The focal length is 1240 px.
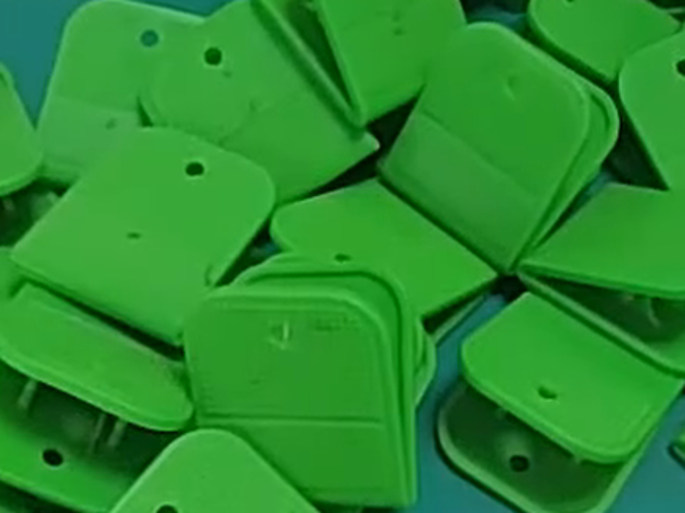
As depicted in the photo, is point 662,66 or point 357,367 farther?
point 662,66

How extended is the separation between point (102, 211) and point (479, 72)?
103 mm

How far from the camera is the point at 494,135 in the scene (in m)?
0.32

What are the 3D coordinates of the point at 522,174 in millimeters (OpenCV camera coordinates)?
(47, -21, 319)

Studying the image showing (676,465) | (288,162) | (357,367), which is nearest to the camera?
(357,367)

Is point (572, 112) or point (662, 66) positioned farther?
point (662, 66)

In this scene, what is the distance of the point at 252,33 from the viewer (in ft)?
1.09

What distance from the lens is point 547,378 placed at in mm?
290

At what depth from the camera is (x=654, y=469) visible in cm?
30.2

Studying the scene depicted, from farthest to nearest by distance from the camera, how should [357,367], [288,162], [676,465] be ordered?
1. [288,162]
2. [676,465]
3. [357,367]

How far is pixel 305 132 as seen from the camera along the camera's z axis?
333 millimetres

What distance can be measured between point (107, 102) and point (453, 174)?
0.320 feet

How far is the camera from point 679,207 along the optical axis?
323mm

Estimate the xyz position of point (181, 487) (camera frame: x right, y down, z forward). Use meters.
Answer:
(-0.035, 0.050, 0.275)

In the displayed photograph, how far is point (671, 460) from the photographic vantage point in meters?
0.30

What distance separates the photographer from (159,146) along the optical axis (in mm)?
327

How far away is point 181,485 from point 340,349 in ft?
0.15

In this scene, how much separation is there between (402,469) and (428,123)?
3.97 inches

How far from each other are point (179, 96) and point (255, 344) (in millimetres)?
95

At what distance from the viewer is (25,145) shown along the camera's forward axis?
33.8cm

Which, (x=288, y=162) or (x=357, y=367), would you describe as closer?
(x=357, y=367)

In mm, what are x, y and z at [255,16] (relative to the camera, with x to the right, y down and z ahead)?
(-23, -65, 334)

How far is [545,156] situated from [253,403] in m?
0.10
